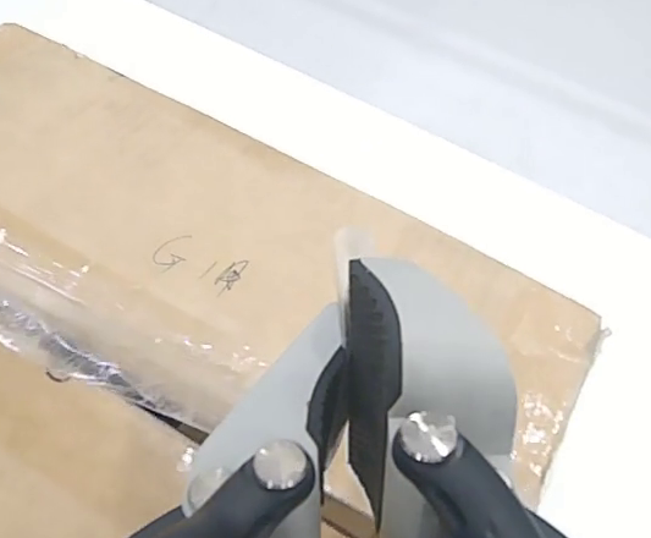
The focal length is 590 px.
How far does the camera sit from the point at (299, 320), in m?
Estimated at 0.214 m.

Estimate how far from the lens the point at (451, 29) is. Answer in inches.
55.9 in.

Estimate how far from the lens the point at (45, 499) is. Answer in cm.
About 18.0 cm from the camera.

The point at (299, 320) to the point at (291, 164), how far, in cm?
My estimate is 7.4 cm.

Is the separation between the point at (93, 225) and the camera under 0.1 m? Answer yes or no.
No.

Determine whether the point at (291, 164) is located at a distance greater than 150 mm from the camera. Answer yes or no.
Yes.

